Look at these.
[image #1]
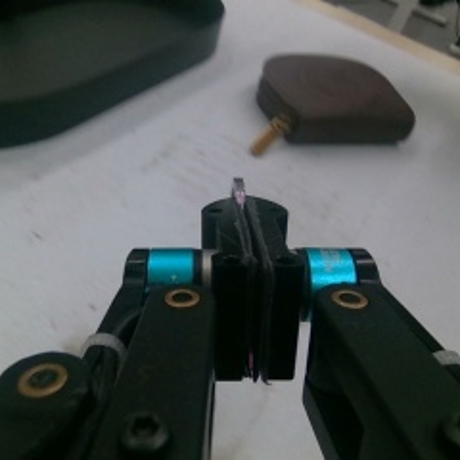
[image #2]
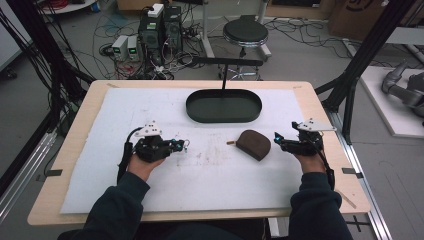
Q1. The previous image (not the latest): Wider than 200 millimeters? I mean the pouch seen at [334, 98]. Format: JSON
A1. {"estimate": false}

